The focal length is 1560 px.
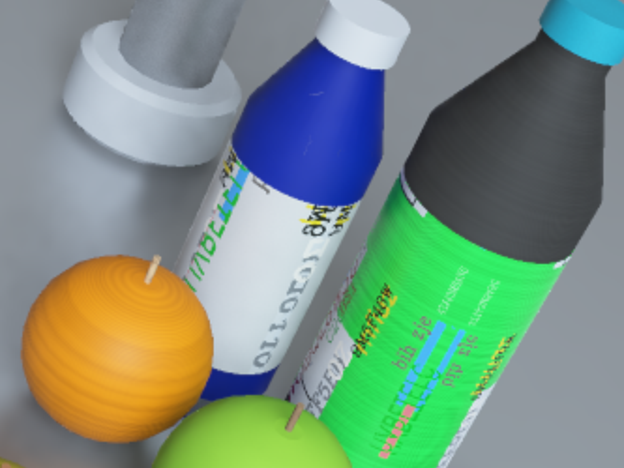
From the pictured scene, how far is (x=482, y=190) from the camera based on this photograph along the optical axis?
0.496 m

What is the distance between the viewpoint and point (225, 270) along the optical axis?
554mm

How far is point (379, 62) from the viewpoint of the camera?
1.711ft

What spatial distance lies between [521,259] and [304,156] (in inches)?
3.20

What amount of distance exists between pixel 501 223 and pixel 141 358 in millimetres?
124

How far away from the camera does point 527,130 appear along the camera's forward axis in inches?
19.41

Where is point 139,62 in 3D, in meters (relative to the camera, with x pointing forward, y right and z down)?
(0.692, -0.076, -0.076)

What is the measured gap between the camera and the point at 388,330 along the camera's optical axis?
52.8 centimetres

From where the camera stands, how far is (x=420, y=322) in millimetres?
522

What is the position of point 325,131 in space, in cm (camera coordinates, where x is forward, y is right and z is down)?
(52.6, 0.4, -3.4)

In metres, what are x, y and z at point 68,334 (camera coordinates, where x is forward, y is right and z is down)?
(0.507, -0.078, 0.032)

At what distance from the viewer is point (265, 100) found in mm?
535

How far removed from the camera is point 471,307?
516 mm

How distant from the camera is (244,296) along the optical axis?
21.92 inches
